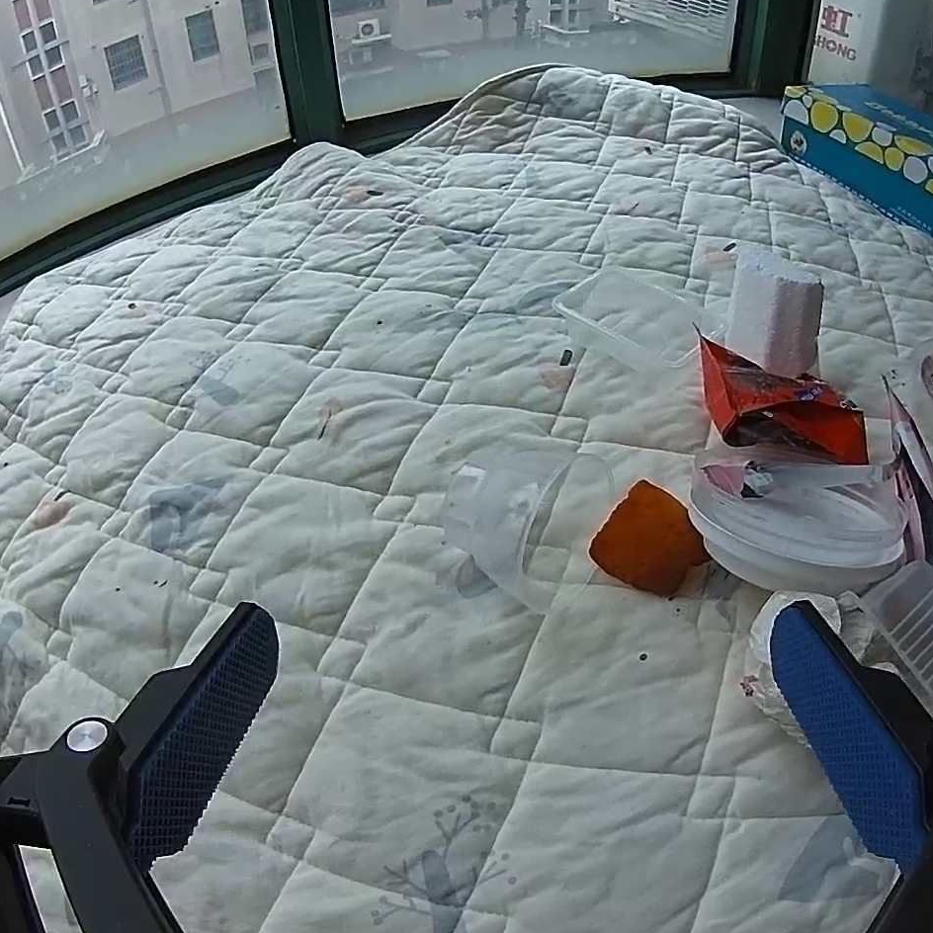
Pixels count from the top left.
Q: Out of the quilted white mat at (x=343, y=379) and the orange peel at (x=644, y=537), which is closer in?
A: the orange peel
